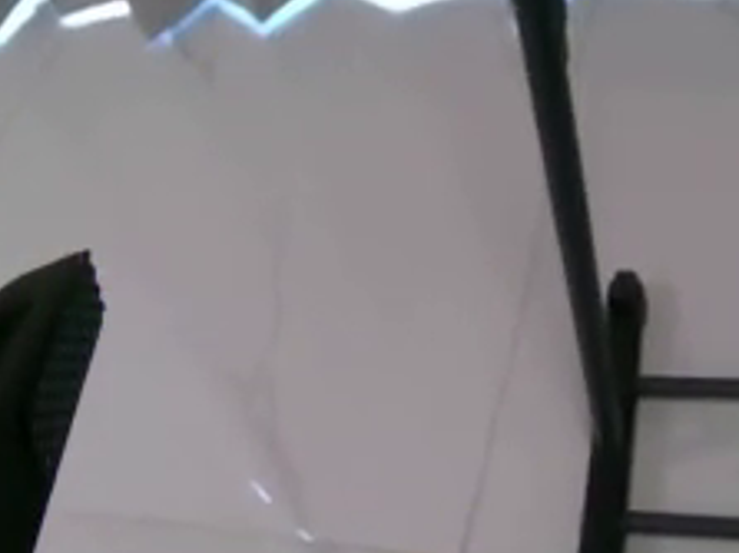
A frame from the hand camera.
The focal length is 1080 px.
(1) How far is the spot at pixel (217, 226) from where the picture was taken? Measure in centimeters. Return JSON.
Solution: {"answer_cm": 128}
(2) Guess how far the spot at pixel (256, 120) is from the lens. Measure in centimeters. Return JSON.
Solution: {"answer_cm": 139}
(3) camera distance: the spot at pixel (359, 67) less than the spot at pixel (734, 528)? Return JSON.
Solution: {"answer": false}
